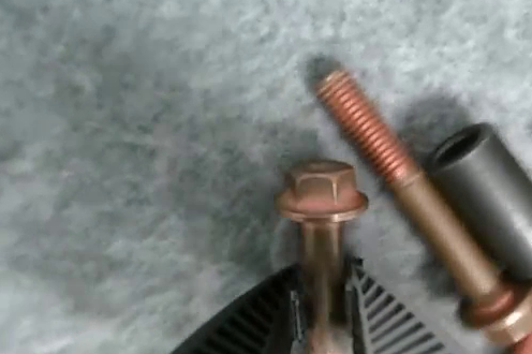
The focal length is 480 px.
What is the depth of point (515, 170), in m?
0.113
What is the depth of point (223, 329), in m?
0.104
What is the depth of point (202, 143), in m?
0.114
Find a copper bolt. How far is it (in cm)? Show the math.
Location: (502, 308)
Edge pixels: (316, 94), (527, 334)
Size in pixels = √((527 − 316)² + (334 − 94)²) = 320 px
True size ≈ 7.9 cm
Depth = focal length × true size / size in pixels = 480 × 7.9 / 320 = 11.8 cm
